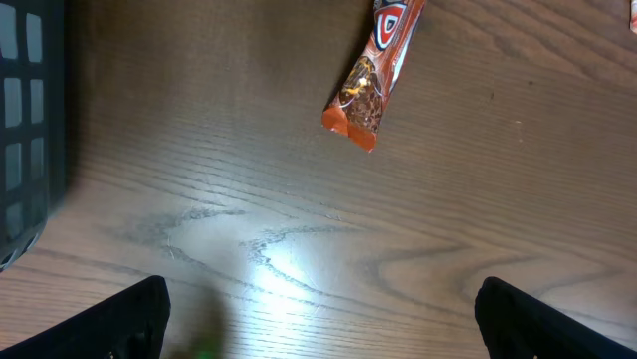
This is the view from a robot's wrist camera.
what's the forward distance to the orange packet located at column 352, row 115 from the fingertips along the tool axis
In the pointing direction, the distance still to close between the jaws and the orange packet located at column 352, row 115 is 0.179 m.
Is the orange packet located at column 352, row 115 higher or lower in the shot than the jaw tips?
In the shot, the orange packet located at column 352, row 115 appears higher than the jaw tips.
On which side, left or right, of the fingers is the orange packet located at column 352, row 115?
The orange packet located at column 352, row 115 is positioned to the gripper's right.
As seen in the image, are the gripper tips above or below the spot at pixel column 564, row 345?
In the image, the gripper tips are above the spot at pixel column 564, row 345.
